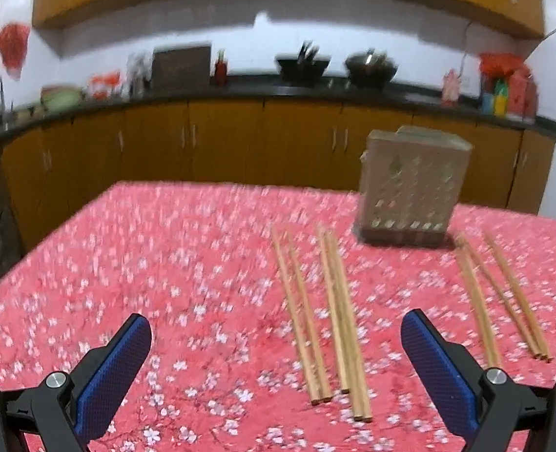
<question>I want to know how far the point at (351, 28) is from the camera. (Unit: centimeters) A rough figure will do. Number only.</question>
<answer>164</answer>
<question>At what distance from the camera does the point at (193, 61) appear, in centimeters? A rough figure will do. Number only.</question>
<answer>173</answer>
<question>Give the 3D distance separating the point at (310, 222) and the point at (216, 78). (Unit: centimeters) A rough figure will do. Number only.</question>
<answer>170</answer>
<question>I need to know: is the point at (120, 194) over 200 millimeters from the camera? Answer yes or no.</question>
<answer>yes</answer>
